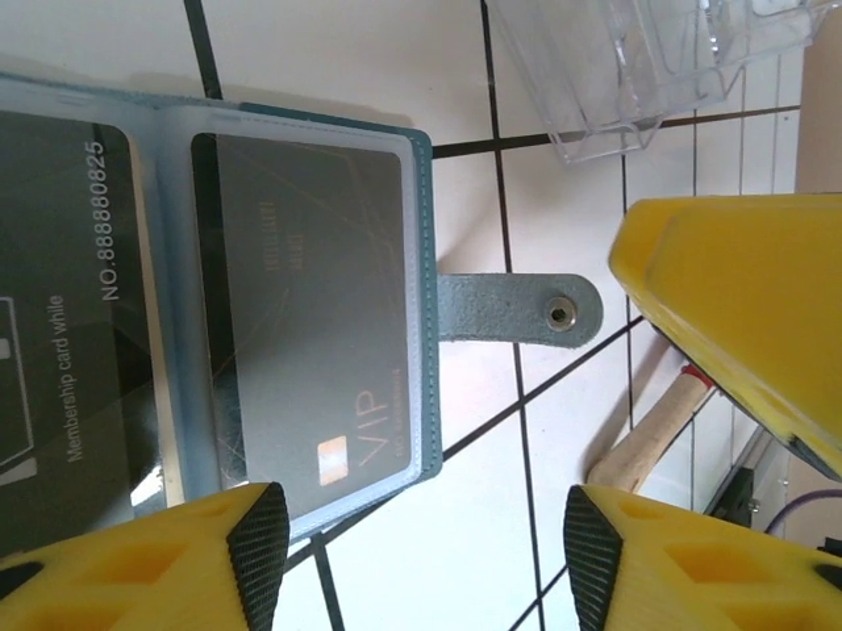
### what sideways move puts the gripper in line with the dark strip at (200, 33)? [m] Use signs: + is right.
-0.048

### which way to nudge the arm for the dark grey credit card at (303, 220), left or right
left

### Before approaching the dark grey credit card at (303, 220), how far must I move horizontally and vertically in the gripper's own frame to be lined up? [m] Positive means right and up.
-0.027, 0.040

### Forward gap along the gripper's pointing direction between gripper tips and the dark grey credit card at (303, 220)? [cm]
4.5

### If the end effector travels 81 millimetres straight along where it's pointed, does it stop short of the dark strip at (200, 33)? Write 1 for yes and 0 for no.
0

